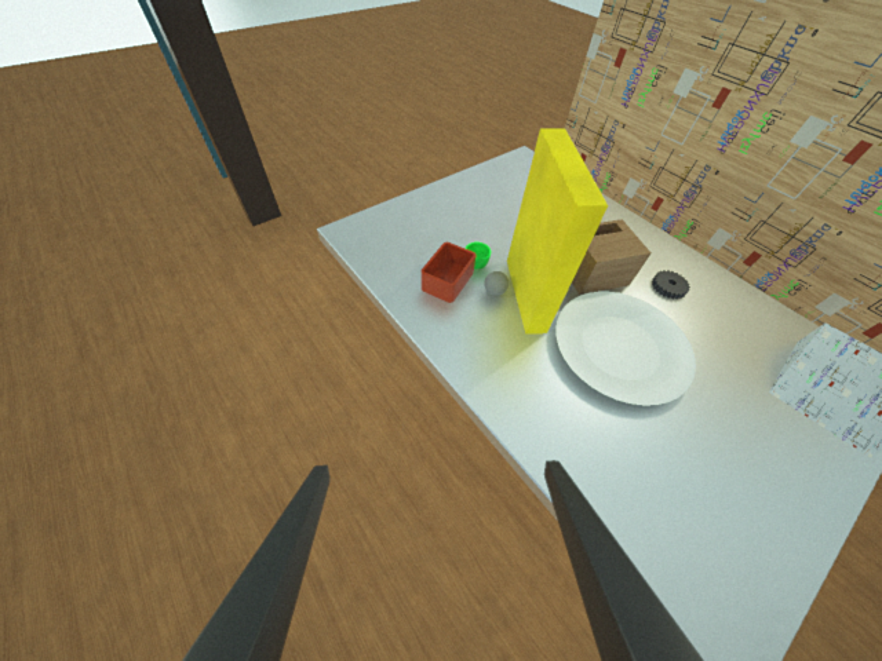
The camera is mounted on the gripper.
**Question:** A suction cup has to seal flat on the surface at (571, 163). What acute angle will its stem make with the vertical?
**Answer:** Approx. 0°

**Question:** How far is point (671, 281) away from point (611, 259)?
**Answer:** Approx. 158 millimeters

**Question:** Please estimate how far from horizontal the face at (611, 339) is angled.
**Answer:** Approx. 0°

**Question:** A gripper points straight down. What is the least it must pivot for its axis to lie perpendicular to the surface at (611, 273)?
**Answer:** Approx. 90°

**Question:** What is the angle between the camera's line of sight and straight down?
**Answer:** Approx. 36°

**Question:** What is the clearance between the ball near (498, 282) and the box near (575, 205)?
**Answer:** Approx. 14 millimeters

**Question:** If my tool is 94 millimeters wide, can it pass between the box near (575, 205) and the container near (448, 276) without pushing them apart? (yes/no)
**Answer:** No

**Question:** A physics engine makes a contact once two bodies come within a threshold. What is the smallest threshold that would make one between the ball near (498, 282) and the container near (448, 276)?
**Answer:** Approx. 29 millimeters

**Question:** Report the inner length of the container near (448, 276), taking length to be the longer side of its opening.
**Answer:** Approx. 77 millimeters

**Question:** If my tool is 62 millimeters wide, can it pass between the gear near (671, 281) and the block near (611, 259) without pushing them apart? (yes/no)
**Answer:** No

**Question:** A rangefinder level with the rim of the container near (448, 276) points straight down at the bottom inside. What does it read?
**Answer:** Approx. 36 millimeters

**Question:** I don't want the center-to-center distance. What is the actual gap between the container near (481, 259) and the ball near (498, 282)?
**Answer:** Approx. 33 millimeters

